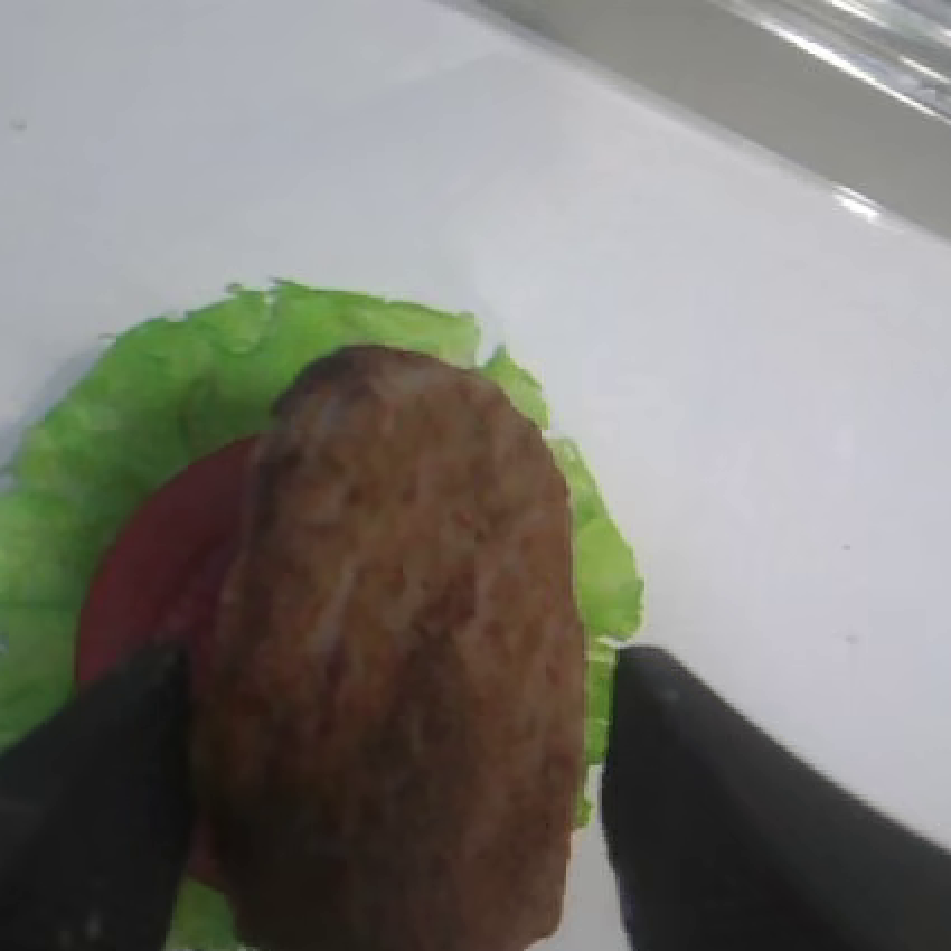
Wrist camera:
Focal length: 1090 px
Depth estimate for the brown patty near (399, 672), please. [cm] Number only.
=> 11.3
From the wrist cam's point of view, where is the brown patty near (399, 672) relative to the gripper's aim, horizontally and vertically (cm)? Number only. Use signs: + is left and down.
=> (+0.1, -1.1)
